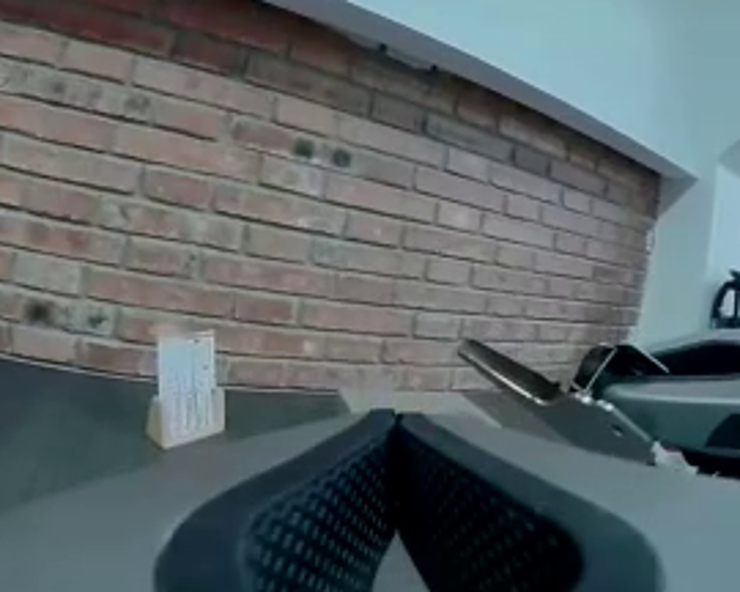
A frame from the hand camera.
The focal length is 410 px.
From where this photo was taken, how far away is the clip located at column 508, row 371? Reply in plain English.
The clip located at column 508, row 371 sits about 0.249 m away.

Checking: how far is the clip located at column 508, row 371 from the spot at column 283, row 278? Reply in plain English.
That's roughly 0.537 m.

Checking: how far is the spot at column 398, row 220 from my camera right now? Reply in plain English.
Looks like 0.786 m.

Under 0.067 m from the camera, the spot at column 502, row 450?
no

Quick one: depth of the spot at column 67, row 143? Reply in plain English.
The spot at column 67, row 143 sits about 0.542 m away.

